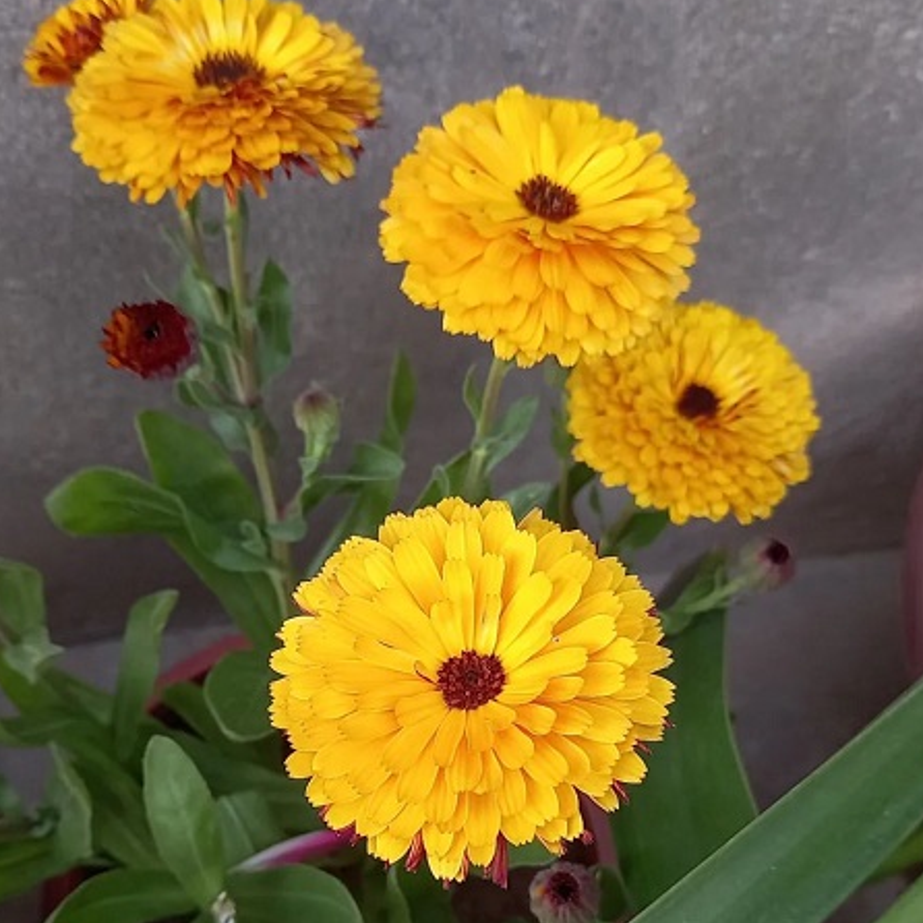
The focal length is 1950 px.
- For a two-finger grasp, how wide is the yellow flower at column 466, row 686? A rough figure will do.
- about 0.06 m
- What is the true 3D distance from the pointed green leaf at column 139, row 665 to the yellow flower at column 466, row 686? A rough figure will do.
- about 0.16 m
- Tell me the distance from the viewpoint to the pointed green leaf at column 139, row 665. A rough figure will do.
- about 0.47 m
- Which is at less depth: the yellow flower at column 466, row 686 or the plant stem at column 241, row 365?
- the yellow flower
